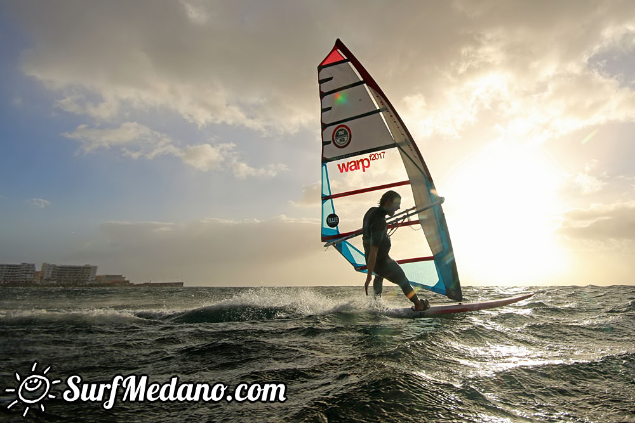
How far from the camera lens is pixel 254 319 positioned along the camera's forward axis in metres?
6.22

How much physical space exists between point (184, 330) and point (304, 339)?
2212mm

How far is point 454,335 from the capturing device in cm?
416

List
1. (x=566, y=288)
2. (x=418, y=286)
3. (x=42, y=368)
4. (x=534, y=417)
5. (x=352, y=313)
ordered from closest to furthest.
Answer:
(x=534, y=417)
(x=42, y=368)
(x=352, y=313)
(x=418, y=286)
(x=566, y=288)

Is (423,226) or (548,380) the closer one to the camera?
(548,380)

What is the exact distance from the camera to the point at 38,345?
3967 millimetres

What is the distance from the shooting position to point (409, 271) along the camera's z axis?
7340 millimetres

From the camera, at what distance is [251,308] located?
289 inches

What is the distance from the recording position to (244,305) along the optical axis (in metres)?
7.71

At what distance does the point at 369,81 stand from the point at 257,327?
5840mm

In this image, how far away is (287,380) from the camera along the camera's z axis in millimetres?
2529

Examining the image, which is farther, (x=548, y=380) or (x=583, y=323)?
(x=583, y=323)

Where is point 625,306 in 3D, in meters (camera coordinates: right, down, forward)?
(7.86, 2.43, 8.08)

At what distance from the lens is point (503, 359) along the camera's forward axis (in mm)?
3127

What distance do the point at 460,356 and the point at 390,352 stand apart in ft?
2.29

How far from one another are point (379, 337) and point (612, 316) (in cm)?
556

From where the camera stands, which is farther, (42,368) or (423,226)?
(423,226)

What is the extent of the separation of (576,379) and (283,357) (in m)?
2.59

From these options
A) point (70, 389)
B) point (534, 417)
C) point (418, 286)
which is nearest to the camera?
point (534, 417)

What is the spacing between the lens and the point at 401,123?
7121mm

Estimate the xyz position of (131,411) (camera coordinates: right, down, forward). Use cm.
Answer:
(-119, 129, 203)

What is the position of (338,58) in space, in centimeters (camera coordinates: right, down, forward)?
(51, -379, 783)

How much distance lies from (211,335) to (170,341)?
547 mm
